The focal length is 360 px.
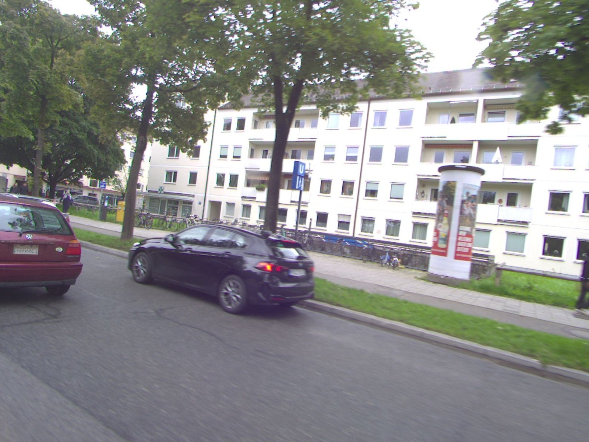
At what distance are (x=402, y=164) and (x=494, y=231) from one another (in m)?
8.45

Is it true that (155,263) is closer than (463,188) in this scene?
Yes

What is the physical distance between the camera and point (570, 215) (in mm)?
23138

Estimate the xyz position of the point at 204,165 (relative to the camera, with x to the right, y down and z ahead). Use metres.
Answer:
(-10.02, -5.92, 41.24)

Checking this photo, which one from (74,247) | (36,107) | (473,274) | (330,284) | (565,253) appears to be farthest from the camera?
(565,253)

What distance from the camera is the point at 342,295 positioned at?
849 centimetres

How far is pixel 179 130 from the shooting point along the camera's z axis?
16924mm

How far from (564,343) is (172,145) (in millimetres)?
14798

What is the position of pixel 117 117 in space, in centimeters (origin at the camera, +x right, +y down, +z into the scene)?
(-678, -381, 1436)

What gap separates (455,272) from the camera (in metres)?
12.2

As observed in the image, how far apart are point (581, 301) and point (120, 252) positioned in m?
13.7

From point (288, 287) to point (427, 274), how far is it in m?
10.3

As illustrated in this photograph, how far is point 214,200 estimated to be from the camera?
40038mm

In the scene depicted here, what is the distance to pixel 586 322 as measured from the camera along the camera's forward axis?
8455mm

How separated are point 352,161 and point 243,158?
11317 mm

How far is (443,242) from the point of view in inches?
490

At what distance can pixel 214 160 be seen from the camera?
4049 centimetres

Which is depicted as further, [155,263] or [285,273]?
[155,263]

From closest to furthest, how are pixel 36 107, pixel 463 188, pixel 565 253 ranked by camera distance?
pixel 463 188, pixel 36 107, pixel 565 253

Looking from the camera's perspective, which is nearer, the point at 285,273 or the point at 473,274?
the point at 285,273

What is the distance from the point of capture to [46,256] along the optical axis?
15.4 ft

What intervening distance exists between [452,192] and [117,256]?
11.3m

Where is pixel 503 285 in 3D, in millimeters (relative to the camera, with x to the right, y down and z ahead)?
(6925, 2060, 11688)
